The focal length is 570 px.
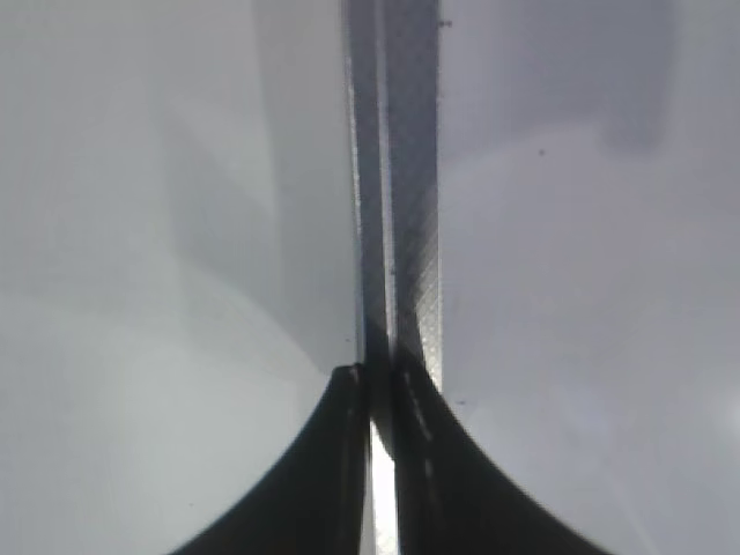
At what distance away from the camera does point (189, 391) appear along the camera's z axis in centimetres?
12.5

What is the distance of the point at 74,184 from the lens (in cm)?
10.9

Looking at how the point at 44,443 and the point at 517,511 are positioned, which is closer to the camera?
the point at 517,511

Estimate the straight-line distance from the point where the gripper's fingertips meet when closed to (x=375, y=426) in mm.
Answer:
5

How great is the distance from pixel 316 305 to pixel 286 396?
23 millimetres

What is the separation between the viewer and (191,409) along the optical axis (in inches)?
4.97

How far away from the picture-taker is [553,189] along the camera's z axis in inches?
4.43

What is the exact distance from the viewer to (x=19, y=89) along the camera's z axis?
0.103 metres

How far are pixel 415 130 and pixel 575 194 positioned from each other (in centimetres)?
3.4

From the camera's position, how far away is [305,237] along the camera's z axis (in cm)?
11.4

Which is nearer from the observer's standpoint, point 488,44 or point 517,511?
point 517,511

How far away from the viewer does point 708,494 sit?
13.9 centimetres

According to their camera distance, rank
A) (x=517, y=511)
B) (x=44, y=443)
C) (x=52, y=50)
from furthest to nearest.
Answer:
(x=44, y=443), (x=52, y=50), (x=517, y=511)

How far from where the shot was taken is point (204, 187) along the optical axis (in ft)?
0.362

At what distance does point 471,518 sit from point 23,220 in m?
0.098

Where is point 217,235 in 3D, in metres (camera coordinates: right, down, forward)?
(-0.030, -0.005, 0.114)

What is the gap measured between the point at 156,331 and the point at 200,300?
1.2 cm

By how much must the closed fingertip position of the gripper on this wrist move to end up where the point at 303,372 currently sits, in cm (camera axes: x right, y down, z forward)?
(-1.7, -1.0, 0.5)

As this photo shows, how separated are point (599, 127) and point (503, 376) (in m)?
0.056

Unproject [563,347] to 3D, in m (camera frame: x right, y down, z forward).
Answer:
(0.042, 0.019, 0.125)

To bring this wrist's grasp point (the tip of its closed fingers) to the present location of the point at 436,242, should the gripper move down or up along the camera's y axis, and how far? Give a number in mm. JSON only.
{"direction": "up", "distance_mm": 39}

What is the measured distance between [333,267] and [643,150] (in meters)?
0.065

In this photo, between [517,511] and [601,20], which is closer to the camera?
[517,511]

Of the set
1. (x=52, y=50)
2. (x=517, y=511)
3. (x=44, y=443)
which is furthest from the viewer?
(x=44, y=443)

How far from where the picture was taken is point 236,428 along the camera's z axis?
0.421 ft

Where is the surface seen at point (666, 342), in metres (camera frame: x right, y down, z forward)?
(0.064, 0.018, 0.125)

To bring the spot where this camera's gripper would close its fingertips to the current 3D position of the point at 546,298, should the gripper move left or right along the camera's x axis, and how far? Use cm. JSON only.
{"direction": "right", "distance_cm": 3.5}
